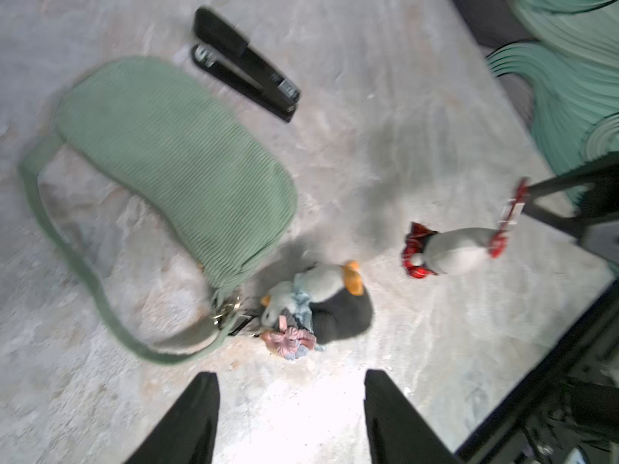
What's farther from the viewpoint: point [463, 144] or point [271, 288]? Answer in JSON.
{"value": "point [463, 144]"}
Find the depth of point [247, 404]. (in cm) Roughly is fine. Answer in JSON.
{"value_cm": 26}
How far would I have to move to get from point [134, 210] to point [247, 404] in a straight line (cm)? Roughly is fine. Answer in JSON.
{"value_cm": 23}
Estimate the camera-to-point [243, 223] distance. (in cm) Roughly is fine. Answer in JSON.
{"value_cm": 31}
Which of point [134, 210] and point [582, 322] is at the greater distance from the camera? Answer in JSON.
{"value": "point [582, 322]"}
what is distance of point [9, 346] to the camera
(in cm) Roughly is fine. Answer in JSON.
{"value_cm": 21}
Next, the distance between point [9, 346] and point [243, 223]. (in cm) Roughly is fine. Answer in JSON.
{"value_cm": 24}
